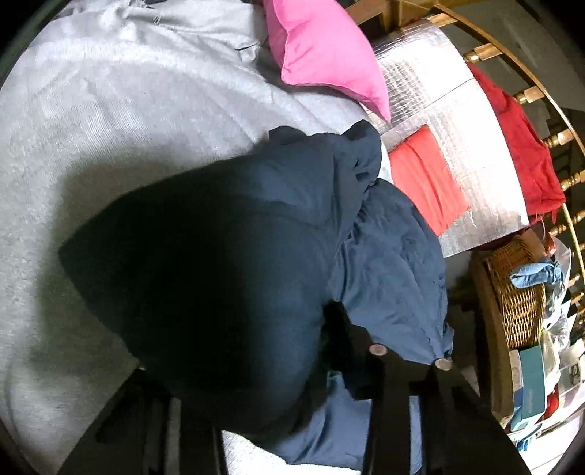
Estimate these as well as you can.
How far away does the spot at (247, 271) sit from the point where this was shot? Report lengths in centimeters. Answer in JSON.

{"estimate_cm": 8.3}

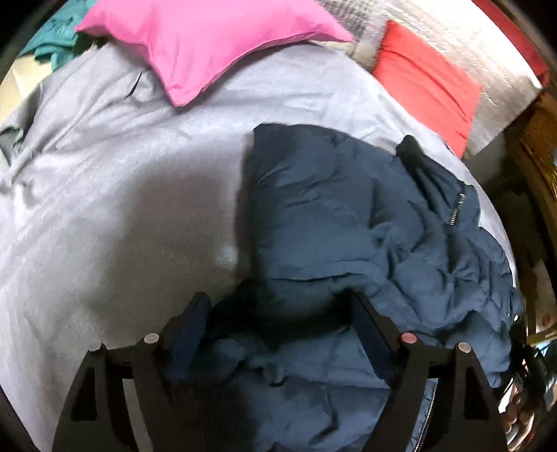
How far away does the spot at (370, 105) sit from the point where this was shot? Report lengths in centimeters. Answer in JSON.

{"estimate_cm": 30.0}

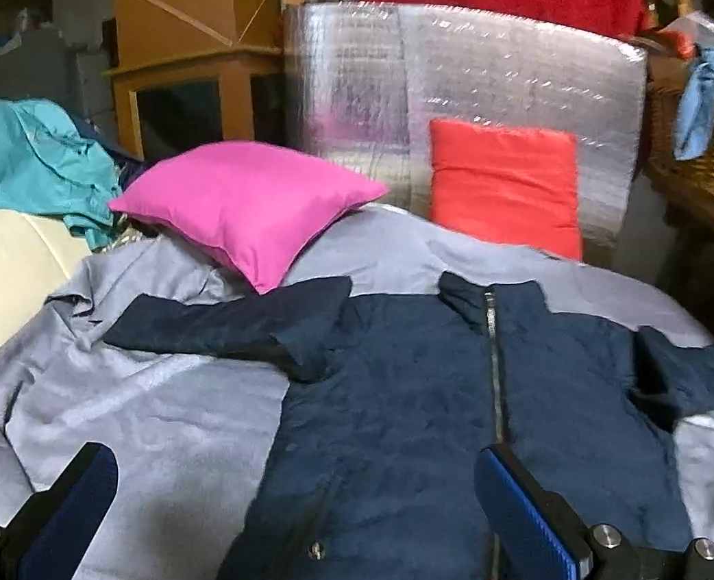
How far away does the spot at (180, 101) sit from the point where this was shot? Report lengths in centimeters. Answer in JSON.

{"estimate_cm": 99.4}

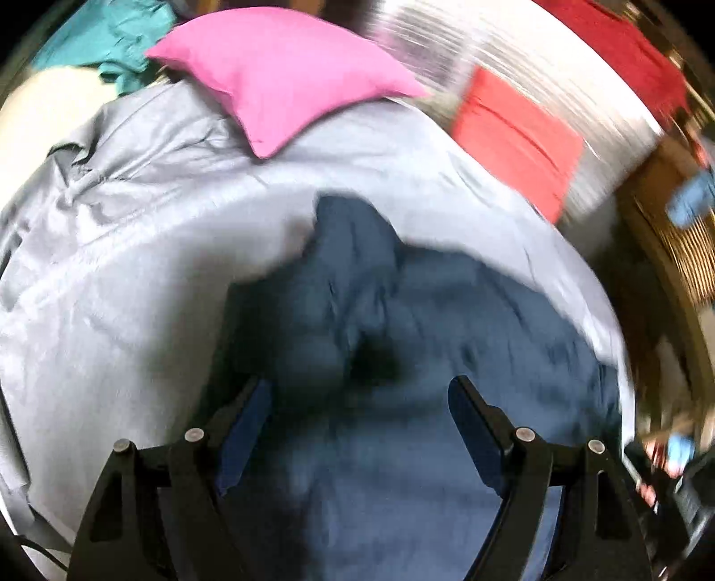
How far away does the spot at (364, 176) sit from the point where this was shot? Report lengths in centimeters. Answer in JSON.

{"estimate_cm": 38.6}

